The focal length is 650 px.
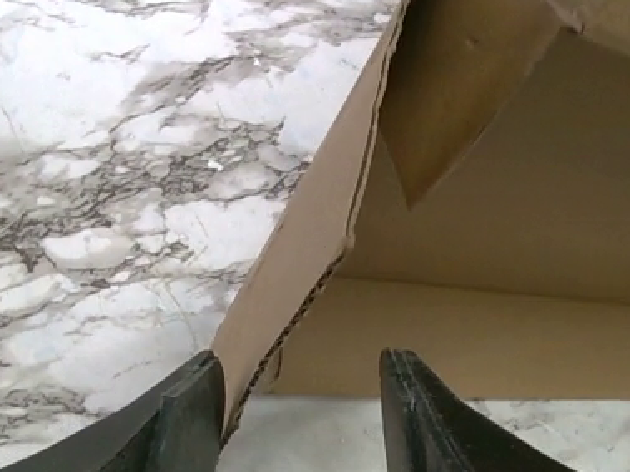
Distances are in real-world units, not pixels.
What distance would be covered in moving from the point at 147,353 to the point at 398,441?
19.4 centimetres

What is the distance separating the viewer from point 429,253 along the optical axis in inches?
12.02

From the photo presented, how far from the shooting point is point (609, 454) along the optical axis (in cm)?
33.5

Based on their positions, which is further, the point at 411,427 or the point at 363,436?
the point at 363,436

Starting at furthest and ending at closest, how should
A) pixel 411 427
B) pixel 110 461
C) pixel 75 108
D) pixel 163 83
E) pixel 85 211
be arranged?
1. pixel 163 83
2. pixel 75 108
3. pixel 85 211
4. pixel 411 427
5. pixel 110 461

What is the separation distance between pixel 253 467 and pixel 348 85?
24.8 cm

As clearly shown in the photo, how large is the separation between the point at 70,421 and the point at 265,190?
0.512 feet

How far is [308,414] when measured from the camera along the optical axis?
0.30 m

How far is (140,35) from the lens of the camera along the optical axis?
394 mm

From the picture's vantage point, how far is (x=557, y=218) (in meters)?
0.28

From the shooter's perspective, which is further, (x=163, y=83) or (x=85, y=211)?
(x=163, y=83)

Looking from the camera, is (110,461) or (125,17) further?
(125,17)

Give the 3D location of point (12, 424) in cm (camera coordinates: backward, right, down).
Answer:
(-26.3, -12.3, 7.7)

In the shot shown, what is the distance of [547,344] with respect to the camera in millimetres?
348

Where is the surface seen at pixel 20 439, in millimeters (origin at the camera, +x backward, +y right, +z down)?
(-260, -119, 83)

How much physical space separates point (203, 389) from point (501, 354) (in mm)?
242

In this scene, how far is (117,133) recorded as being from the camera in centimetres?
35.3

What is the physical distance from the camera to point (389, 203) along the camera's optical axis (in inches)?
10.54

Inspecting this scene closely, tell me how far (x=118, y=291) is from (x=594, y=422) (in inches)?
10.13

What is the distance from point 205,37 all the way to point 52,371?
226mm

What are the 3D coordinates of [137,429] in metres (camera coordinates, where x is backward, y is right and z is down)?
(-0.094, -0.026, 0.028)

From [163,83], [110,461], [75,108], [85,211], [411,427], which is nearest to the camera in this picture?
[110,461]

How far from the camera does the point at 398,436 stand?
0.12 meters
